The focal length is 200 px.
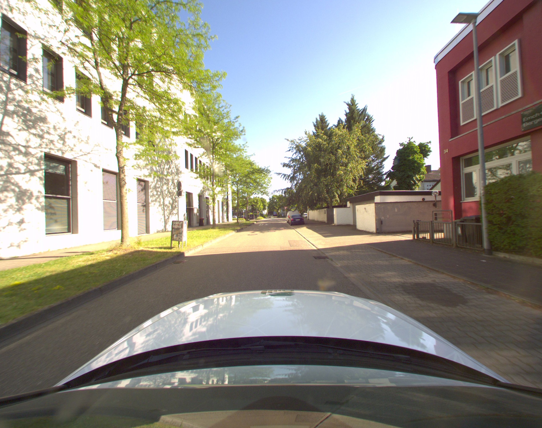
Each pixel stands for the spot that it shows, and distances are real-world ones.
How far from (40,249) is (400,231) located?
18.6 metres

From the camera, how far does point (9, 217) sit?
7887 mm

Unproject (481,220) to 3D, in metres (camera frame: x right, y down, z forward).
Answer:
(6.17, 0.22, 6.04)

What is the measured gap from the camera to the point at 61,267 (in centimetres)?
564

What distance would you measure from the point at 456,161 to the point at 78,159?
18.4 m

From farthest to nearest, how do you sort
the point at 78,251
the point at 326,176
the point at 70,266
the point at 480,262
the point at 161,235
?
1. the point at 326,176
2. the point at 161,235
3. the point at 78,251
4. the point at 70,266
5. the point at 480,262

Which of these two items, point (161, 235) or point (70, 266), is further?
point (161, 235)

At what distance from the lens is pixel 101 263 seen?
20.5 ft

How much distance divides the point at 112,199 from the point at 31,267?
8.61 m

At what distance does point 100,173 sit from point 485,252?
18015mm

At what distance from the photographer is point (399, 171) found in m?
25.8

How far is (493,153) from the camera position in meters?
8.66

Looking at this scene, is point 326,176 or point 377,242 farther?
point 326,176

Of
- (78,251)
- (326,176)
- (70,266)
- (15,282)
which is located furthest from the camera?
(326,176)

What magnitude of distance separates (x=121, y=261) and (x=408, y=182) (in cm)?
2880

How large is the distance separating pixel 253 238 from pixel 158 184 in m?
11.3

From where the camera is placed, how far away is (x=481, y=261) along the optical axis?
5.29 meters

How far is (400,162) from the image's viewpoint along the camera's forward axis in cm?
2564

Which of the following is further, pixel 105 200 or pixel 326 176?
pixel 326 176

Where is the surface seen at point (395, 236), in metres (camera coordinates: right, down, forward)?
(6.36, 1.25, 10.72)

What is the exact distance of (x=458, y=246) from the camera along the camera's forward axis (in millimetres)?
7238

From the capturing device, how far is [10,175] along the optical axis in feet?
26.1

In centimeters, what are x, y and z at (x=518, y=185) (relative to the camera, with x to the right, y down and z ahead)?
(610, -68, 507)
